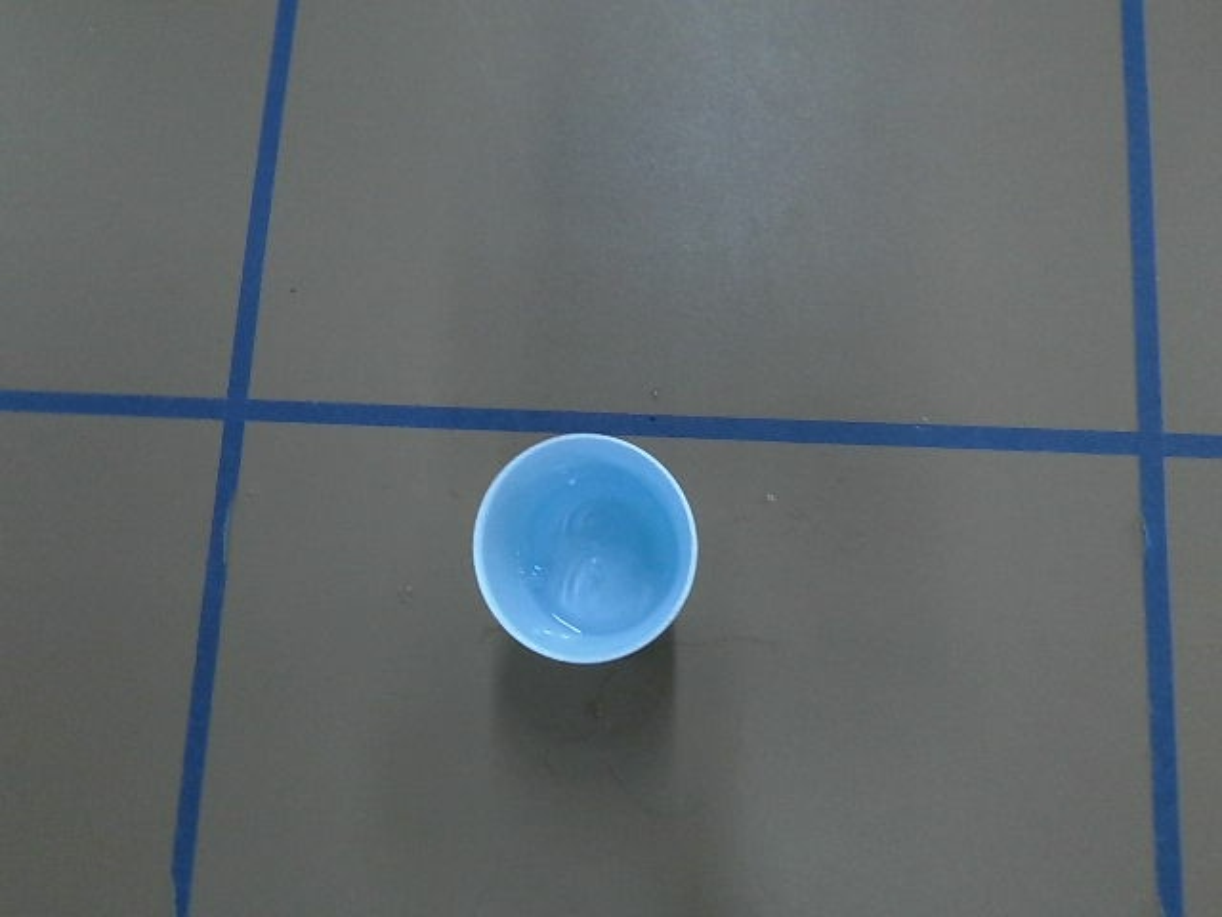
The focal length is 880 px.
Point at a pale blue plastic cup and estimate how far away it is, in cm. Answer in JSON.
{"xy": [583, 549], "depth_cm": 36.2}
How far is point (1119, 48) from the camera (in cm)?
40.1
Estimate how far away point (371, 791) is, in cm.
36.9
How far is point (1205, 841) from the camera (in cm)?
34.7
